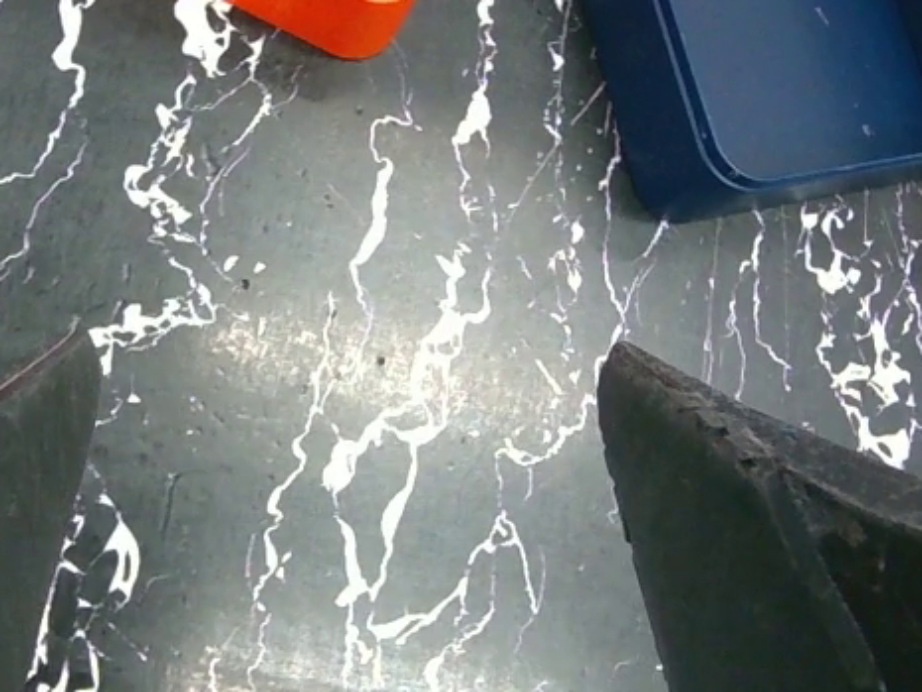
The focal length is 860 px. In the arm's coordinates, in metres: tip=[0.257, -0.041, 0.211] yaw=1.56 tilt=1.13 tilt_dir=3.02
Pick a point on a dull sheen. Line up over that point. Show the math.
Dull sheen: at (304, 359)
Where the gripper would land: (234, 407)
Error right in the picture: about 0.027 m
Error up in the picture: about 0.019 m
Picture right, in the arm's axes = (cos(yaw), sin(yaw)) = (cos(1.56), sin(1.56)) = (0.011, 1.000)
Picture up, in the arm's axes = (-sin(yaw), cos(yaw)) = (-1.000, 0.011)
Move = error right * picture right + error up * picture up = 0.027 * (0.011, 1.000) + 0.019 * (-1.000, 0.011) = (-0.019, 0.027) m
Target = tip + move = (0.257, -0.041) + (-0.019, 0.027) = (0.238, -0.014) m
Distance to move = sqrt((-0.019)^2 + 0.027^2) = 0.033 m
Lined up before the move (within 0.02 m)? 0.033 >= 0.02, so no
